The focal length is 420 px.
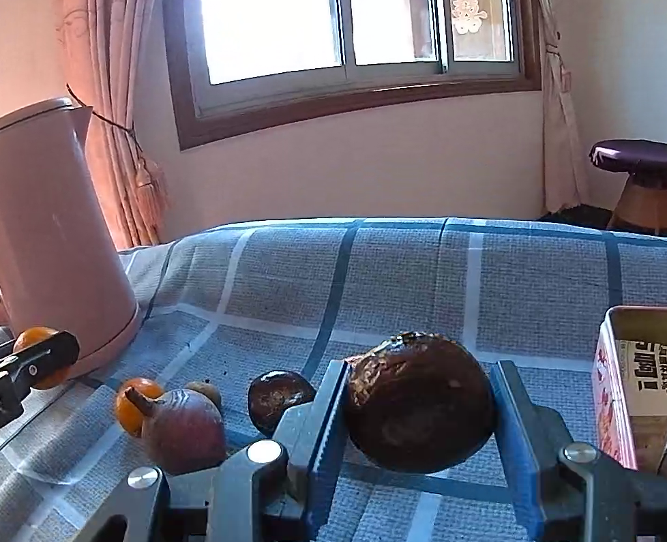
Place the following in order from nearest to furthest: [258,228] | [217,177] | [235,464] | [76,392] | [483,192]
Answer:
[235,464]
[76,392]
[258,228]
[217,177]
[483,192]

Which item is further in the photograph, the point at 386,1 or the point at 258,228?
the point at 386,1

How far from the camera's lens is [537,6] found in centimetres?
168.6

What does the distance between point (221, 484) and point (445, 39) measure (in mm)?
1840

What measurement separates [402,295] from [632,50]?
2356 millimetres

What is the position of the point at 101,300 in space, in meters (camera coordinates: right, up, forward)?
(-0.213, -0.027, 0.340)

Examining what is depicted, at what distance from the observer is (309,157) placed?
1286 mm

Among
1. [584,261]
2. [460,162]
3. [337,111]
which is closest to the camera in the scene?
[584,261]

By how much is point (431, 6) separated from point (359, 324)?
1698 mm

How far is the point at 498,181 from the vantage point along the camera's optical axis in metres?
1.882

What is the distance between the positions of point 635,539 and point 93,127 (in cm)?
106.5

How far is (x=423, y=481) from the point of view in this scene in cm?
18.8

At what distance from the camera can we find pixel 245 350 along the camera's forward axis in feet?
1.050

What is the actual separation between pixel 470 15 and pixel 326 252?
187.3cm

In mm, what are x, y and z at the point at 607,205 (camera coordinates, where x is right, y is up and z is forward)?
(1591, 390, 2062)

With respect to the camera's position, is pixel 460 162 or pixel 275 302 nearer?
pixel 275 302

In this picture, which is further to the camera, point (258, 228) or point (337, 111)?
point (337, 111)

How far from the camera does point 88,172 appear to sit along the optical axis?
33.6 cm

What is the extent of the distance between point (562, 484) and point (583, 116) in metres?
2.577

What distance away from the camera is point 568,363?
0.237 meters

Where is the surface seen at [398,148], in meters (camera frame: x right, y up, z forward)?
(0.231, 0.453, 1.487)

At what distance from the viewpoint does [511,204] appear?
1.984 meters

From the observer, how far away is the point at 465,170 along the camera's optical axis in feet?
5.670
